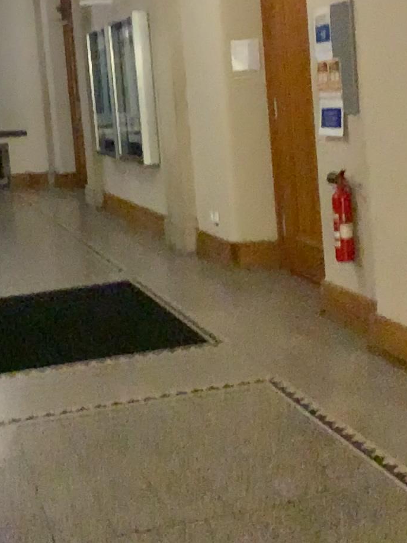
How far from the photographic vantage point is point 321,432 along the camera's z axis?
155 inches

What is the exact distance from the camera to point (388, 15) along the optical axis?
441 centimetres

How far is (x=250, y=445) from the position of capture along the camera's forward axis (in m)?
3.83

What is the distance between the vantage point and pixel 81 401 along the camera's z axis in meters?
4.48

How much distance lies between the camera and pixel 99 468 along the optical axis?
3.69 meters

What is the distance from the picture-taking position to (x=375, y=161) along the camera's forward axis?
186 inches
